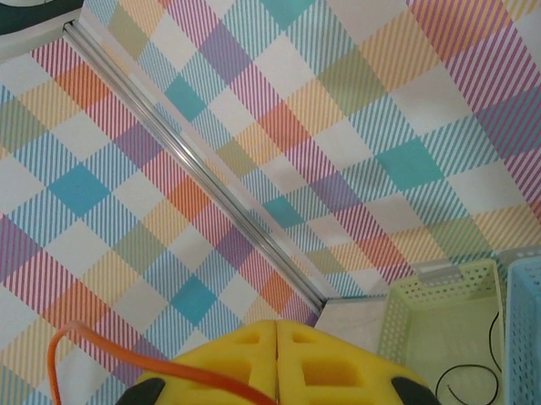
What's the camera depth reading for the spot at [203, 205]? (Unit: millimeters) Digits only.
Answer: 914
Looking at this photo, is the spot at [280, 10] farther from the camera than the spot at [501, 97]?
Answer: Yes
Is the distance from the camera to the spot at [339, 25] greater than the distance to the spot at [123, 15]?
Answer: No
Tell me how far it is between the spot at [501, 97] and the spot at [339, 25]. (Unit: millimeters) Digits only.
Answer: 246
